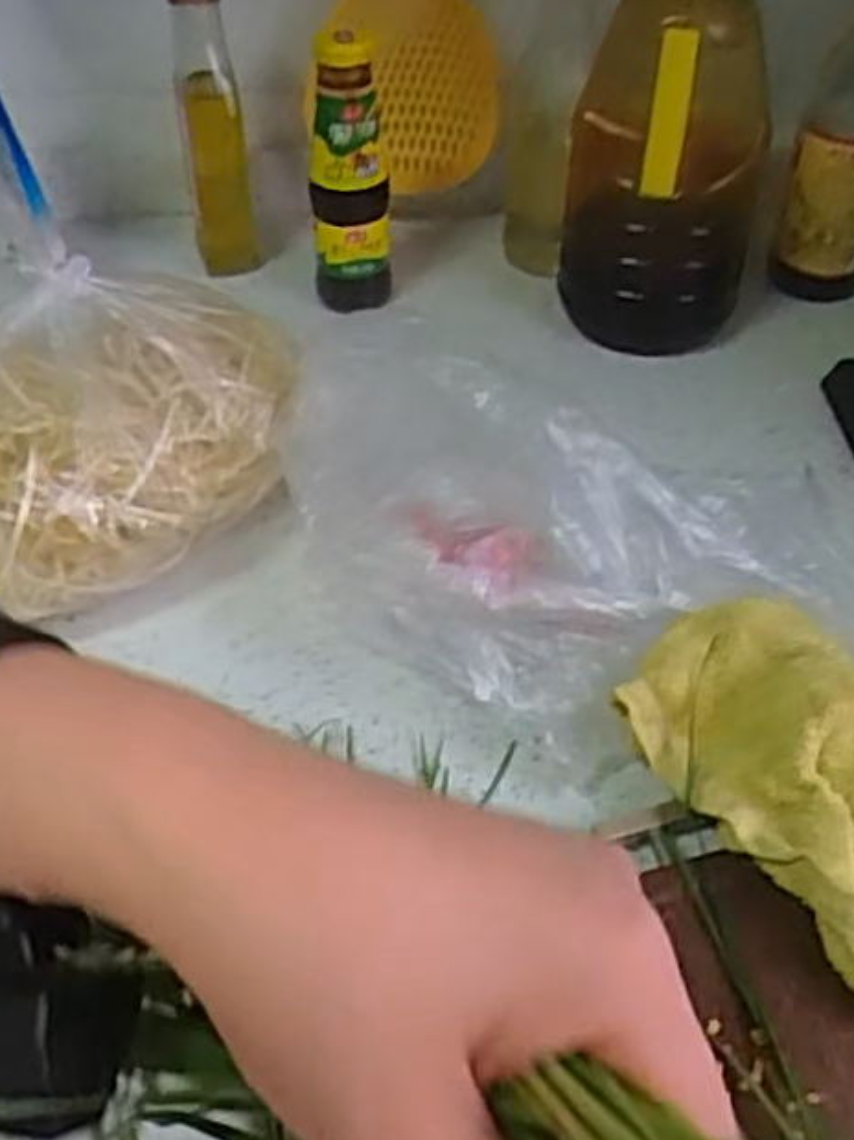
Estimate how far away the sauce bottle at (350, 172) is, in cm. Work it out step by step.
Endpoints: (346, 30), (352, 313)
True size: about 19.3 cm
Size in pixels = sqrt((352 - 346)^2 + (313 - 30)^2) = 283 px
Focal length: about 1170 px
Depth = focal length * true size / size in pixels = 1170 * 19.3 / 283 = 79.8 cm
